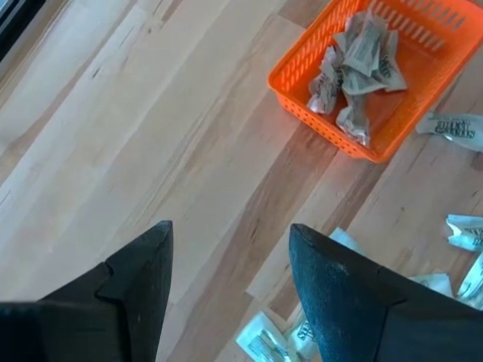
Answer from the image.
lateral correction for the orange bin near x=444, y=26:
right: 20 centimeters
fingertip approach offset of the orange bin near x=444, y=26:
22 centimeters
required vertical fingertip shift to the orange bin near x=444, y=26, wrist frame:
up: 9 centimeters
